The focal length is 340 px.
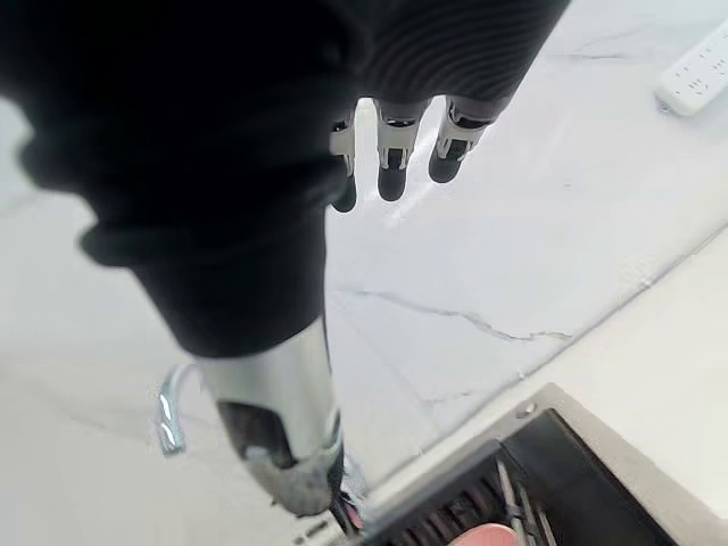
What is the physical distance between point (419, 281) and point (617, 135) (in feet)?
1.207

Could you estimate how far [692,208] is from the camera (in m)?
0.496

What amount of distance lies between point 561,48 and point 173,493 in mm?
892

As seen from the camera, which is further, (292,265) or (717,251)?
(717,251)

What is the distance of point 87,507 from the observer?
526 millimetres

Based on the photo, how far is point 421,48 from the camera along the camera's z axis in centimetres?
7.1

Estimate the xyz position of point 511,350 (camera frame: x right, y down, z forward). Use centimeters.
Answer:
(23.5, 9.5, 51.5)

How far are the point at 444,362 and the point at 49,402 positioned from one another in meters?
0.604

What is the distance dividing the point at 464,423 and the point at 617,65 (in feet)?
1.918

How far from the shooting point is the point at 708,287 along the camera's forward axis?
0.461 metres

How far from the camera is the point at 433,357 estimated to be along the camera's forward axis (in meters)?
0.523

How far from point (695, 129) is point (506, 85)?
643 mm

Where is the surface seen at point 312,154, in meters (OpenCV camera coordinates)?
(-0.008, -0.025, 0.064)

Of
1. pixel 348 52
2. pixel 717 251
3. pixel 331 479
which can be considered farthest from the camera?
pixel 717 251

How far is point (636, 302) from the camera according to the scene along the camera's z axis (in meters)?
0.491

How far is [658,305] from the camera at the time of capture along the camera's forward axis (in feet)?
1.581

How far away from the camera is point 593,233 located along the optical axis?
0.519 m

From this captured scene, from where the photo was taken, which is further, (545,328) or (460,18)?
(545,328)

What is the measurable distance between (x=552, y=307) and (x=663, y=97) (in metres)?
0.363

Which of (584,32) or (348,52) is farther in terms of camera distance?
(584,32)

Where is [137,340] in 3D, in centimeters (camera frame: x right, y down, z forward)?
(-32.7, 8.0, 51.8)

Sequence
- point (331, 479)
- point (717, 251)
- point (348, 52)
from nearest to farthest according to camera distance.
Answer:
1. point (348, 52)
2. point (331, 479)
3. point (717, 251)

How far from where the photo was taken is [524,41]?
0.071m
